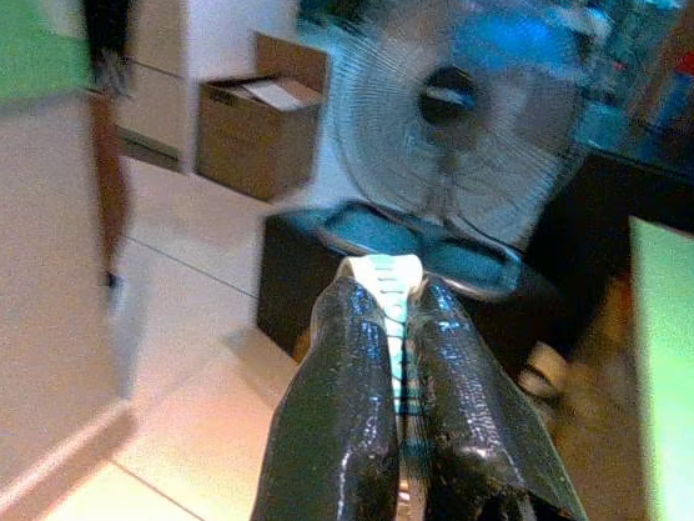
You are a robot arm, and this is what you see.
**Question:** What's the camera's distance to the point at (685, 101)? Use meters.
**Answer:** 1.126

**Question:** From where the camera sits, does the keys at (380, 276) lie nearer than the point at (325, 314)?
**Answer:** no

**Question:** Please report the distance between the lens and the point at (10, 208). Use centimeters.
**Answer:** 54.7

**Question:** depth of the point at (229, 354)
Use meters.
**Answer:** 1.017

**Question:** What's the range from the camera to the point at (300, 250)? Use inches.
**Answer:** 36.1

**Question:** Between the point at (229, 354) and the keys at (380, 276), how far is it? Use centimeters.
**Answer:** 96.4

